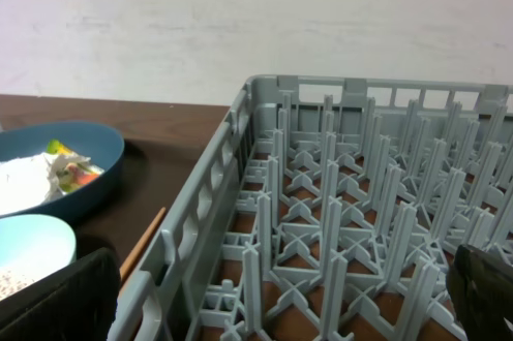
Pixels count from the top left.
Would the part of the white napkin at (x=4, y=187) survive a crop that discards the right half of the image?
Yes.
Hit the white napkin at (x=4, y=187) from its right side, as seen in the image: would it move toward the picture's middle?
No.
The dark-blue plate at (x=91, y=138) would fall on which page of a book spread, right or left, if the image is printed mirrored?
Right.
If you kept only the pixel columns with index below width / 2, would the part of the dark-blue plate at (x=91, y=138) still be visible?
Yes.
